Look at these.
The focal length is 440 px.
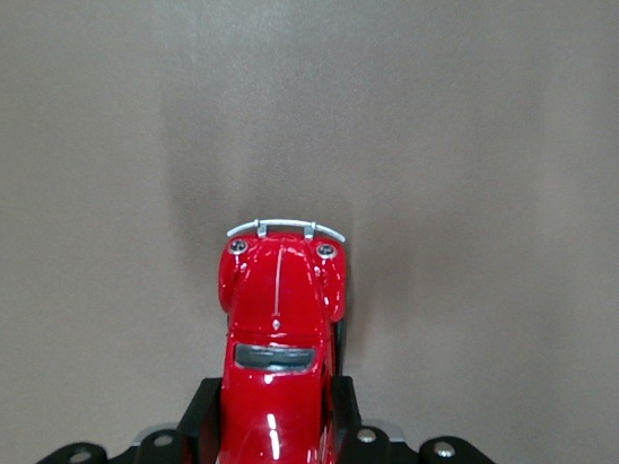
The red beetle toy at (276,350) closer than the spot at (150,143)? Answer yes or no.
yes
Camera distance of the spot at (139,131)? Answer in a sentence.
The range from the camera to the spot at (139,131) is 159 mm.
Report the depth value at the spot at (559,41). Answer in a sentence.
Relative to the camera, the spot at (559,41) sits at a depth of 150 mm.
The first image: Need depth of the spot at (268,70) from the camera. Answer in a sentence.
The camera is separated from the spot at (268,70) by 154 mm.
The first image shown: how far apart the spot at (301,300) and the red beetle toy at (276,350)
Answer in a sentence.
The direct distance between the spot at (301,300) and the red beetle toy at (276,350) works out to 17 mm.
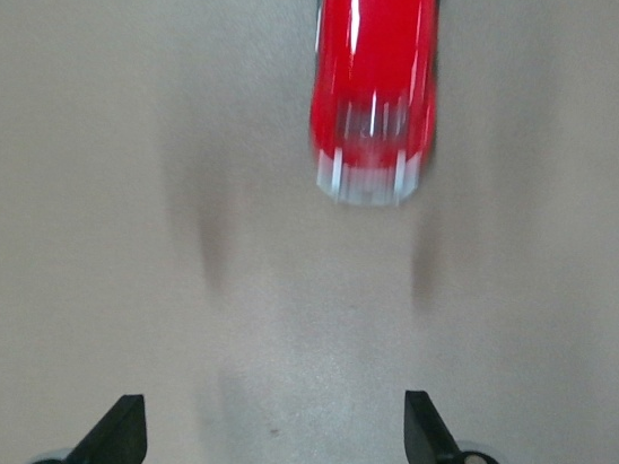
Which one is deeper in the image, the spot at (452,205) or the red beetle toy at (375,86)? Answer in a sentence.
Of the red beetle toy at (375,86) and the spot at (452,205), the one with the larger depth is the spot at (452,205).
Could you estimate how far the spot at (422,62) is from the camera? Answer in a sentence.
From where the picture was taken, the spot at (422,62) is about 142 mm away.
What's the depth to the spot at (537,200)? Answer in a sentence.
The distance between the lens and the spot at (537,200) is 170 mm.
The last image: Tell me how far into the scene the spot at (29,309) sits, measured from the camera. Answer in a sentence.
The spot at (29,309) sits 202 mm from the camera.
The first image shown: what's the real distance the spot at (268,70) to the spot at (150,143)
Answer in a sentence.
In the real scene, the spot at (268,70) and the spot at (150,143) are separated by 50 mm, point to point.
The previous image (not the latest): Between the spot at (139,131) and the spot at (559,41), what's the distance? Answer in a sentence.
Taking depth into account, the spot at (139,131) and the spot at (559,41) are 150 mm apart.
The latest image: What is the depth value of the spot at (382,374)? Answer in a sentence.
Measured from the camera, the spot at (382,374) is 189 mm away.
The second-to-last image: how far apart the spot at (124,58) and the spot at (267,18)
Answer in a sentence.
The direct distance between the spot at (124,58) and the spot at (267,18) works out to 53 mm.
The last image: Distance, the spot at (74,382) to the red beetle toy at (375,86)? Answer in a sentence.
The distance separating the spot at (74,382) and the red beetle toy at (375,86) is roughly 189 mm.
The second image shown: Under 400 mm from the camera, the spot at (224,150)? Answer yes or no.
yes
